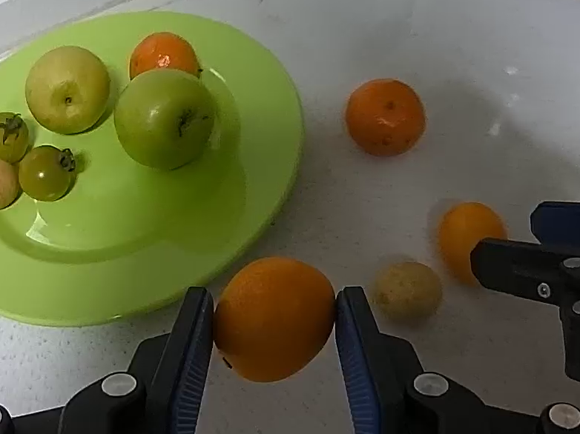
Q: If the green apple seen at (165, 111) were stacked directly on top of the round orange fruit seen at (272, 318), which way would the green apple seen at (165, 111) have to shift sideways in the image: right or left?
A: right
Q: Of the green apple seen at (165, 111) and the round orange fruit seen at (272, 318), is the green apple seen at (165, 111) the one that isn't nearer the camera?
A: yes
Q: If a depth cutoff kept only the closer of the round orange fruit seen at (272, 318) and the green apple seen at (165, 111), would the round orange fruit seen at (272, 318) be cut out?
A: no
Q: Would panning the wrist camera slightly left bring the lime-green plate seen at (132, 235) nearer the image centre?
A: yes
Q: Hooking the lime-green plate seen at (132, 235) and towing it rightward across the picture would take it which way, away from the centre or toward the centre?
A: toward the centre
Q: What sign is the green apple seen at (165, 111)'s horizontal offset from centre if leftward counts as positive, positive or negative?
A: positive
